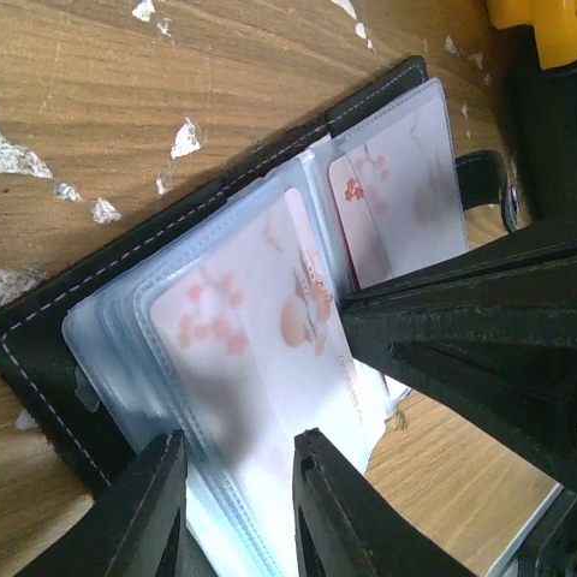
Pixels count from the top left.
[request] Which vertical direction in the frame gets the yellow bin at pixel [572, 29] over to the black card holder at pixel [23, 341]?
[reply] down
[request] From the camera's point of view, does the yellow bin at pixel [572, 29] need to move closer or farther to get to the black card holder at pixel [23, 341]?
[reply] closer
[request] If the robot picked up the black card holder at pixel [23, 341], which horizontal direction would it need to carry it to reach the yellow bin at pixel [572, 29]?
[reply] right
